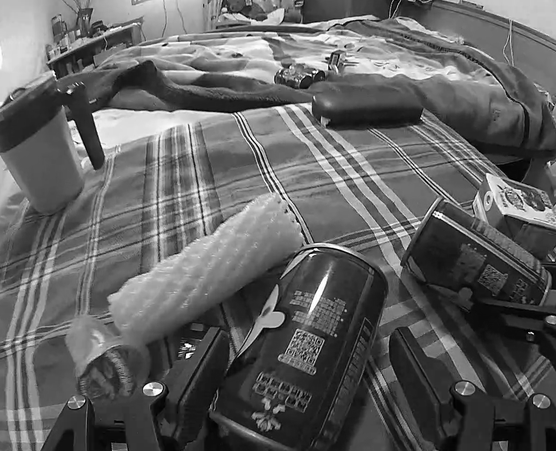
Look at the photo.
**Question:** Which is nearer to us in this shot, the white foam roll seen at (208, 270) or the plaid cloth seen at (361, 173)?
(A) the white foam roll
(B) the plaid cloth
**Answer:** A

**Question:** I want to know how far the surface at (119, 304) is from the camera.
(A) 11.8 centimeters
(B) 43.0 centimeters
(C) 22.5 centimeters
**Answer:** A

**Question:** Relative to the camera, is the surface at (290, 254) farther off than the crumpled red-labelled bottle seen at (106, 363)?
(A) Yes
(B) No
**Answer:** A

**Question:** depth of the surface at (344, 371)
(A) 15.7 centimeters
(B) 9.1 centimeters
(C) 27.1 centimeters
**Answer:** B

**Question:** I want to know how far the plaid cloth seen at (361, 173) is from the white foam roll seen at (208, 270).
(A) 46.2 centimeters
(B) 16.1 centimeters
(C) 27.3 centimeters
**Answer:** B

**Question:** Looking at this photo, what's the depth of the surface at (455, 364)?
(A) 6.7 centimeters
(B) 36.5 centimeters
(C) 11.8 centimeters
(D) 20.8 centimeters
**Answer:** C

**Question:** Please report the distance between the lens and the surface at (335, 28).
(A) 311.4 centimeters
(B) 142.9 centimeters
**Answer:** B

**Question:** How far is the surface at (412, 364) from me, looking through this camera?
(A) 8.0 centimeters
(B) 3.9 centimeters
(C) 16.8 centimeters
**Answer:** A

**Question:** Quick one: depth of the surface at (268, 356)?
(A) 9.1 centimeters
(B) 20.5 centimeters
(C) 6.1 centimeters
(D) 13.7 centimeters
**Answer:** A

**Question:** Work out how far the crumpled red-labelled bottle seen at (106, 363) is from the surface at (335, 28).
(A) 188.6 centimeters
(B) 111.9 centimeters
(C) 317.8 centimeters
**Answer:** A

